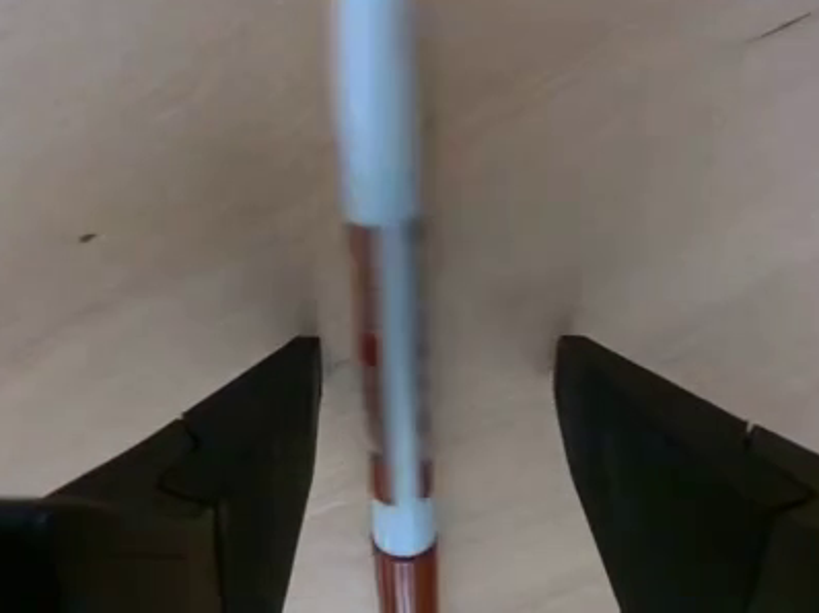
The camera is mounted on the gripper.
Q: lateral offset of the thin red-and-white plastic marker located at (381, 264) from the gripper fingers, in cm?
A: 0.6 centimetres left
Q: What vertical offset, in the gripper frame, lies between the thin red-and-white plastic marker located at (381, 264) and the gripper's approach axis, in cm?
A: 1.9 centimetres up
